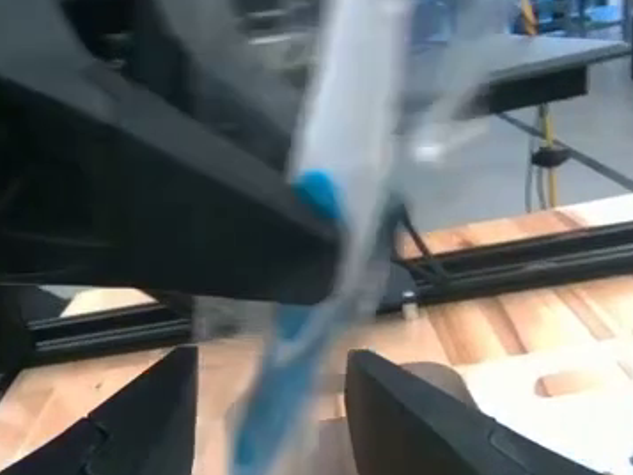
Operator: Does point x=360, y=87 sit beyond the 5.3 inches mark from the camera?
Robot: No
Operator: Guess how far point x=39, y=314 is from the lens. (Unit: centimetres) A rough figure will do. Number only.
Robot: 61
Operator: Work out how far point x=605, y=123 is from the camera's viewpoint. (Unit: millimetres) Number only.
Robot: 4024
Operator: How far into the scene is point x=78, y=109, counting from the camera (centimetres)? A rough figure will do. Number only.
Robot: 8
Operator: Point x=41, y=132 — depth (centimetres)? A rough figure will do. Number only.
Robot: 8
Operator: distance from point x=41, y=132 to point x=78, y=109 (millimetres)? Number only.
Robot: 10
